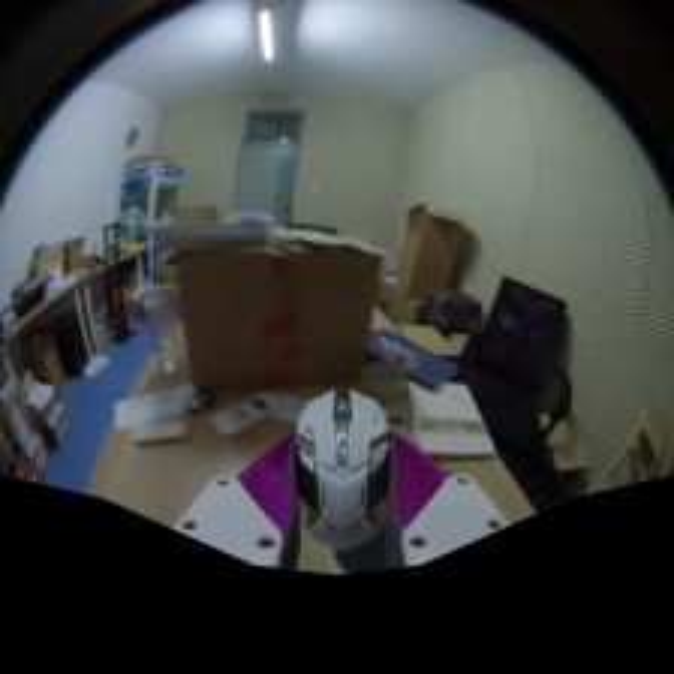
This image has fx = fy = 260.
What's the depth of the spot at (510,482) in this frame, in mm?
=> 367
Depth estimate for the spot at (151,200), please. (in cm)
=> 223.3
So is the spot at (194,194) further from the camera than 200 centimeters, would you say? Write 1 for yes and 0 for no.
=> 1
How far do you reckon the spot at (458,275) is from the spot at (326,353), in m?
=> 2.093
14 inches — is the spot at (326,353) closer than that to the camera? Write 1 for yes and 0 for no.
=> 0
